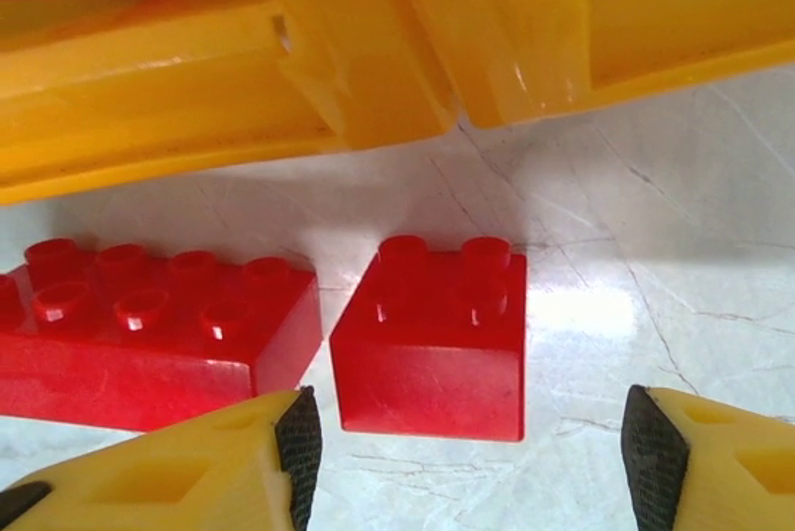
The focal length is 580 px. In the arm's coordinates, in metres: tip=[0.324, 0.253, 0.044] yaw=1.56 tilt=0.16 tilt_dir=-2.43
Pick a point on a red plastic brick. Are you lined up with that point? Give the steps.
Red plastic brick: at (430, 332)
Spot straight below the gripper: (471, 406)
Gap right in the image ≈ -0.007 m
Gap up in the image ≈ 0.012 m
Image right, in the arm's axes = (cos(yaw), sin(yaw)) = (cos(1.56), sin(1.56)) = (0.011, 1.000)
Image up, in the arm's axes = (-sin(yaw), cos(yaw)) = (-1.000, 0.011)
Move = gap right · image right + gap up · image up = -0.007 · (0.011, 1.000) + 0.012 · (-1.000, 0.011) = (-0.012, -0.007) m
Target = tip + move = (0.324, 0.253) + (-0.012, -0.007) = (0.312, 0.246) m
Length of the move = √((-0.012)² + (-0.007)²) = 0.014 m
Lined up (within 0.02 m)? 0.014 < 0.02, so yes
